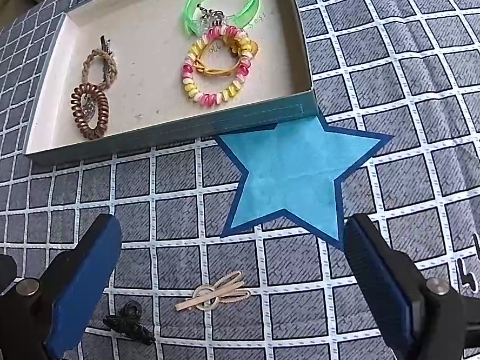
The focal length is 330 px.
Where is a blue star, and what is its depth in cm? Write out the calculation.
Location: (295, 166)
Edges: (294, 223), (306, 118)
Span in pixels = sqrt((306 - 294)**2 + (223 - 118)**2) = 106 px
True span ~ 7.8 cm
Distance = focal length * true span / span in pixels = 330 * 7.8 / 106 = 24.3 cm
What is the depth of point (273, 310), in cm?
19.8
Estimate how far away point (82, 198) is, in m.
0.287
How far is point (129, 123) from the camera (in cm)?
29.9
